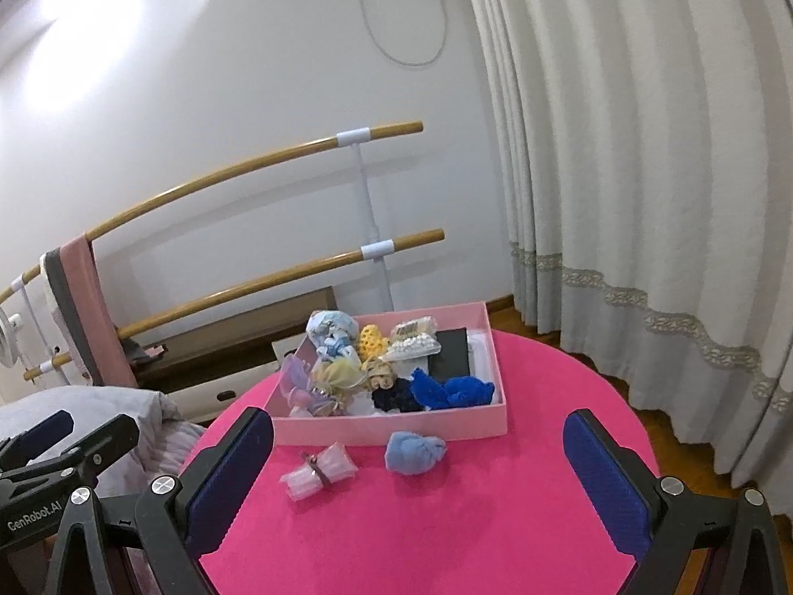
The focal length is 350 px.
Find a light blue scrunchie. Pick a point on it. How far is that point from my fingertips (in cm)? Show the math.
Where the fingertips would meet: pixel (421, 410), depth ≈ 12.9 cm
Light blue scrunchie: pixel (415, 451), depth ≈ 30.6 cm
Forward = object depth - fingertip depth = 30.6 - 12.9 = 17.7 cm
Right of the fingertips ≈ -0.4 cm
Down from the fingertips ≈ 9.0 cm
Total distance = √(forward² + right² + down²) = √(17.7² + (-0.4)² + 9.0²) = 19.9 cm
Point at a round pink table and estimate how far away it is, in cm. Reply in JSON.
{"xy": [420, 569], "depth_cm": 23.1}
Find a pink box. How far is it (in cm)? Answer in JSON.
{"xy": [398, 423], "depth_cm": 34.5}
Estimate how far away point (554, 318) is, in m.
1.629
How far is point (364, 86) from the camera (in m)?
1.299
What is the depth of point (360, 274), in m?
1.713
